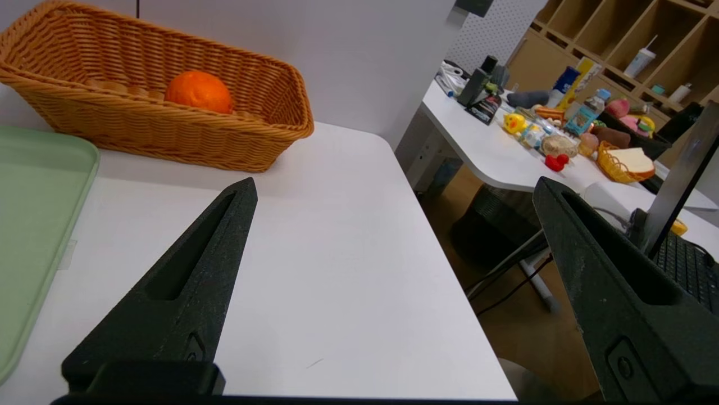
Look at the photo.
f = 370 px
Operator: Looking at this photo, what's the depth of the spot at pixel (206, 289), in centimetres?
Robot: 8.1 centimetres
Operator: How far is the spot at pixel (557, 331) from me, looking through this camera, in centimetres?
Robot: 154.6 centimetres
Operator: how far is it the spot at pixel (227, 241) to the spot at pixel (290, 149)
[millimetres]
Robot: 442 millimetres
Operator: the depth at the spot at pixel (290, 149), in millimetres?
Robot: 522 millimetres
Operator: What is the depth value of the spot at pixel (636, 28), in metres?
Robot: 1.945 metres
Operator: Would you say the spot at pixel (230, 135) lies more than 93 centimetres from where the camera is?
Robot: no
